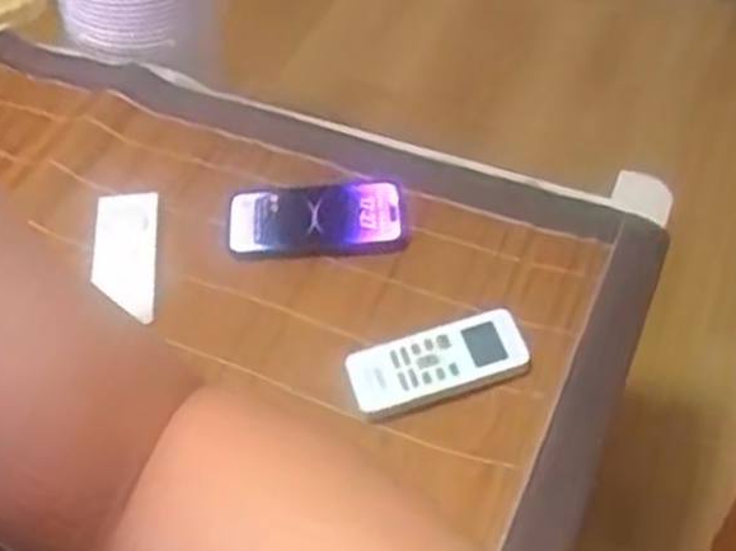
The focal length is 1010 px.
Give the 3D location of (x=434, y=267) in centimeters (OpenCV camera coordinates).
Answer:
(5.4, -0.7, 82.1)

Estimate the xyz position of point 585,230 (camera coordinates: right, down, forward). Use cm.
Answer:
(17.6, -3.7, 81.3)

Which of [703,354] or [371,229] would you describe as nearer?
[371,229]

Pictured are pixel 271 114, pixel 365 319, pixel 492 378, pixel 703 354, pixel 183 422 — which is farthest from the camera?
pixel 703 354

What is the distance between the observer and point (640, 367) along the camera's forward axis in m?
1.614

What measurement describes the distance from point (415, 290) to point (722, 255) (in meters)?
0.906

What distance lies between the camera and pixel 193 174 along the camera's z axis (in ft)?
2.992

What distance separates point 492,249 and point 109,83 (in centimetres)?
43.5

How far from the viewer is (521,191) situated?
2.867 feet

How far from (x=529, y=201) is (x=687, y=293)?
83.8cm

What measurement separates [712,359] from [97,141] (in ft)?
3.379

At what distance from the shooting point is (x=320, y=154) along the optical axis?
935 mm

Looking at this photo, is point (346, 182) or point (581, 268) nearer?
point (581, 268)

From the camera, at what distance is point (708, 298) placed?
60.60 inches

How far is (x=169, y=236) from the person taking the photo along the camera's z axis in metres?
0.868

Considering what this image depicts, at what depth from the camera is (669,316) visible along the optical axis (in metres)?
1.602

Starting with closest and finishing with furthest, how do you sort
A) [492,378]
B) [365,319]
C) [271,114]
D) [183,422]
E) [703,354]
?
[183,422] < [492,378] < [365,319] < [271,114] < [703,354]

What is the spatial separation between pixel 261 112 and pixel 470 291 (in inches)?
11.46

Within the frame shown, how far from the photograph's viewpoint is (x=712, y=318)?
59.53 inches

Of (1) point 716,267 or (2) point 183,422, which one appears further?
(1) point 716,267

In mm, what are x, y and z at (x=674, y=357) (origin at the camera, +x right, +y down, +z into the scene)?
(485, 130, 1581)

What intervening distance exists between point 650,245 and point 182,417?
1.883ft

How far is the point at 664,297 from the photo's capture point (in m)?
1.638
